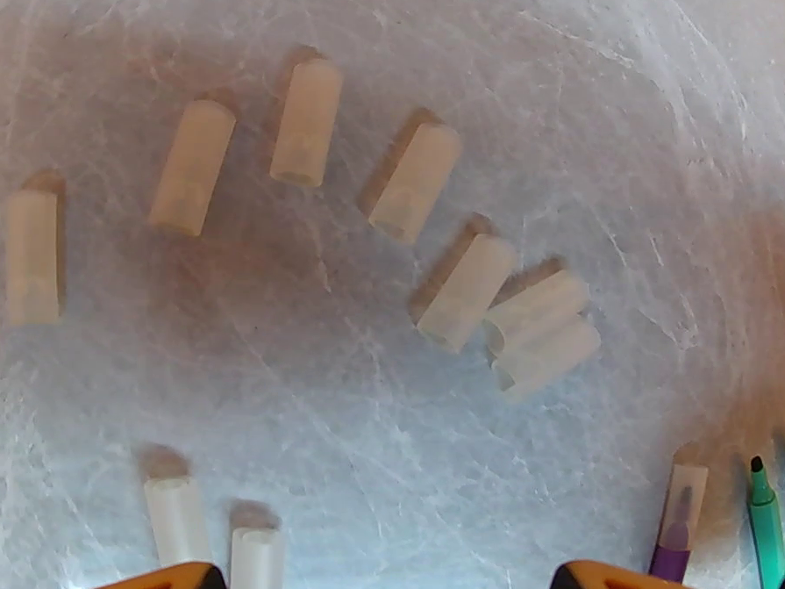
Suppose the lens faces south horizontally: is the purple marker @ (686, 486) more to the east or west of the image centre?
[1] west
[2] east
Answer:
[1]
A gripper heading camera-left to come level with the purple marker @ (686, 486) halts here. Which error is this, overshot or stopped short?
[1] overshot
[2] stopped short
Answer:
[1]
